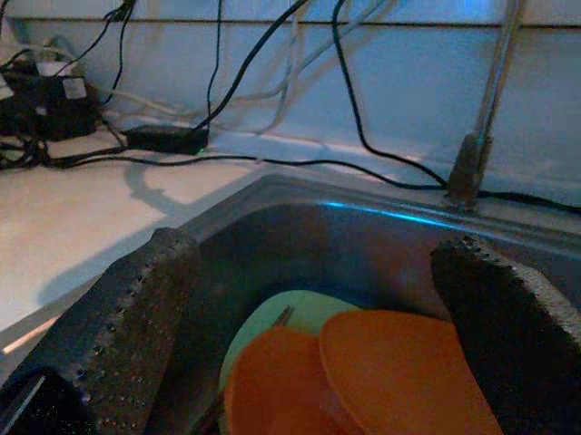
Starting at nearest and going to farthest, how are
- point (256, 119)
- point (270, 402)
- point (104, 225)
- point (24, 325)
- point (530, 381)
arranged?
1. point (530, 381)
2. point (24, 325)
3. point (270, 402)
4. point (104, 225)
5. point (256, 119)

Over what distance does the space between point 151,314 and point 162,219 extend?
1.146 feet

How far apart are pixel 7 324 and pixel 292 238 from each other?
0.294m

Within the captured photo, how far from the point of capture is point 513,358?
7.2 cm

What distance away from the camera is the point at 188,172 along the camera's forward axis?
0.529 meters

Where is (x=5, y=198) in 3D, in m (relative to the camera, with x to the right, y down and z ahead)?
(-0.347, -0.018, 0.446)

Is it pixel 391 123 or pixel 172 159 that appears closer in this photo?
pixel 391 123

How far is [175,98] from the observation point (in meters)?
0.614

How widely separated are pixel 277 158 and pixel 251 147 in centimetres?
5.1

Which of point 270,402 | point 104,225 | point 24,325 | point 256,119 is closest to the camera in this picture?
point 24,325

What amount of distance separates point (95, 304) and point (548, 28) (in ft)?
1.518

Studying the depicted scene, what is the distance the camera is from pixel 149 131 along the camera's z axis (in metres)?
0.609

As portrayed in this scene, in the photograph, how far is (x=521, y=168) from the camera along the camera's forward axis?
437 mm

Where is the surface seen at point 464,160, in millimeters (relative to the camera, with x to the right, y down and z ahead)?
(187, -56, 386)

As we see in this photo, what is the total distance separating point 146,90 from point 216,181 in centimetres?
26.8

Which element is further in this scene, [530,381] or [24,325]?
[24,325]

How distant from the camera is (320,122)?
0.522 meters

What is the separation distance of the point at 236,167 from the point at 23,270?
1.001ft

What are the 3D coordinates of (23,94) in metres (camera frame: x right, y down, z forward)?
(-0.460, -0.205, 0.628)

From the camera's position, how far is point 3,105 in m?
0.625

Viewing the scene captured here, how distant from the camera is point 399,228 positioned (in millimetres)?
432

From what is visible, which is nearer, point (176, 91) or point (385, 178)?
point (385, 178)

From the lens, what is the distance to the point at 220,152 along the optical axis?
600mm
